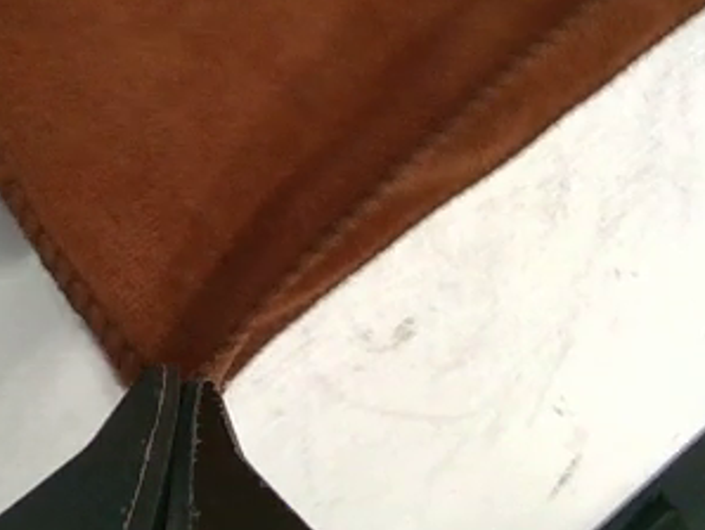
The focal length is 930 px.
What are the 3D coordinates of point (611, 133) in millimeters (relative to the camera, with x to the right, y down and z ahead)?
(72, -37, 277)

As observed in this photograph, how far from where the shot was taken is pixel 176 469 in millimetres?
100

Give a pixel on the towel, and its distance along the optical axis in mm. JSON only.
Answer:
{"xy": [263, 22], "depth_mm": 198}

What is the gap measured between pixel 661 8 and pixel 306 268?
0.123 m

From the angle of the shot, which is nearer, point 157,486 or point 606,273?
point 157,486

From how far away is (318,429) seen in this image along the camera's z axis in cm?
24.9

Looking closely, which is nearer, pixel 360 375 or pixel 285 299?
pixel 285 299

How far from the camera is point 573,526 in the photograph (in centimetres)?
34.0

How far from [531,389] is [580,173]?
0.224 feet

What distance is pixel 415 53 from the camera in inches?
8.78

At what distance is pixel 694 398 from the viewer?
1.169ft

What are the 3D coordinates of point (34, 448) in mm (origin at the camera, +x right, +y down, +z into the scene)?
(-71, 41, 199)

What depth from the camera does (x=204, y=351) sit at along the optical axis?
199mm

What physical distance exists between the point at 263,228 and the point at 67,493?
122 mm

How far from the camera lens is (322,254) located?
212 mm

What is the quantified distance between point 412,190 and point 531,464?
126 mm

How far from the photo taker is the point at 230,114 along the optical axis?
199 millimetres

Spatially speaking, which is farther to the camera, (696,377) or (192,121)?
(696,377)
